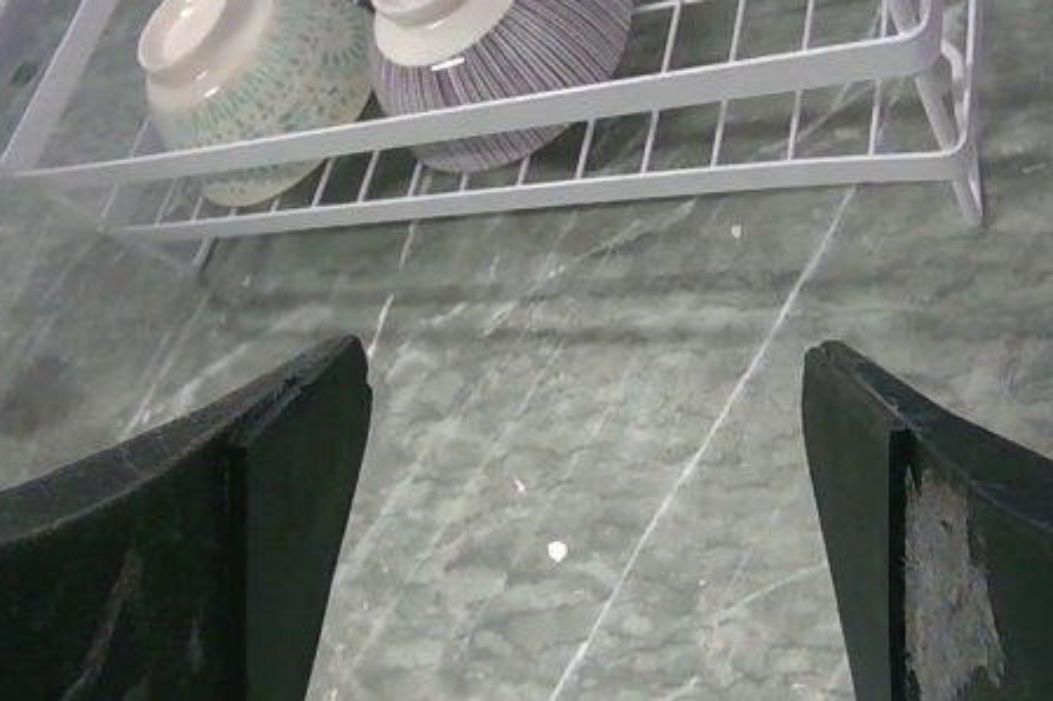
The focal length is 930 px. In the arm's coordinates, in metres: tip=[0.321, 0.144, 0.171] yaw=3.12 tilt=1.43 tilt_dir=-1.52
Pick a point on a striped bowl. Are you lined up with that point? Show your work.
Striped bowl: at (496, 5)
Where the gripper would land if lowered vertically: (864, 550)
Error right in the picture ≈ -0.084 m
Error up in the picture ≈ 0.176 m
Picture right, in the arm's axes = (cos(yaw), sin(yaw)) = (cos(3.12), sin(3.12)) = (-1.000, 0.022)
Picture up, in the arm's axes = (-sin(yaw), cos(yaw)) = (-0.022, -1.000)
Move = error right · picture right + error up · picture up = -0.084 · (-1.000, 0.022) + 0.176 · (-0.022, -1.000) = (0.080, -0.178) m
Target = tip + move = (0.321, 0.144) + (0.080, -0.178) = (0.401, -0.034) m
Length of the move = √(0.080² + (-0.178)²) = 0.195 m
Lined up (within 0.02 m)? 0.195 ≥ 0.02, so no
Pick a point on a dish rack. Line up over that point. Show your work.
Dish rack: at (803, 111)
Where the gripper would land if lowered vertically: (864, 550)
Error right in the picture ≈ -0.003 m
Error up in the picture ≈ 0.165 m
Picture right, in the arm's axes = (cos(yaw), sin(yaw)) = (cos(3.12), sin(3.12)) = (-1.000, 0.022)
Picture up, in the arm's axes = (-sin(yaw), cos(yaw)) = (-0.022, -1.000)
Move = error right · picture right + error up · picture up = -0.003 · (-1.000, 0.022) + 0.165 · (-0.022, -1.000) = (-0.001, -0.165) m
Target = tip + move = (0.321, 0.144) + (-0.001, -0.165) = (0.320, -0.021) m
Length of the move = √((-0.001)² + (-0.165)²) = 0.165 m
Lined up to begin with (within 0.02 m)? 0.165 ≥ 0.02, so no
